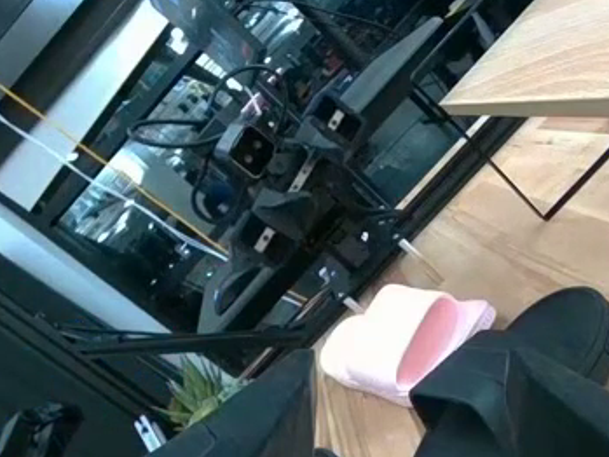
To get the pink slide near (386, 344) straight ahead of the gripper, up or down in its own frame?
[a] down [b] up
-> [a] down
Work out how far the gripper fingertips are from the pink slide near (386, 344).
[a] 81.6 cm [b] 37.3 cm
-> [b] 37.3 cm
